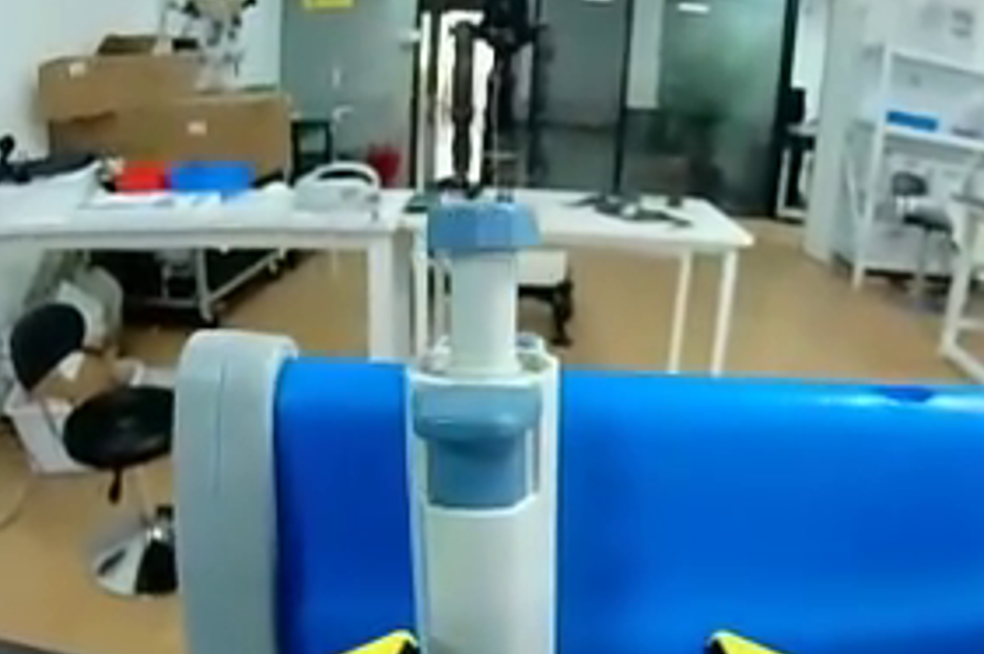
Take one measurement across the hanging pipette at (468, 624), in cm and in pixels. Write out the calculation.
Actual span: about 2.3 cm
Edge pixels: (418, 624), (555, 624)
Span in pixels = 555 - 418 = 137 px
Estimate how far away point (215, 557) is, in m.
0.134
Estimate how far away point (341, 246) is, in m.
1.586
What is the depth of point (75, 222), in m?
1.489
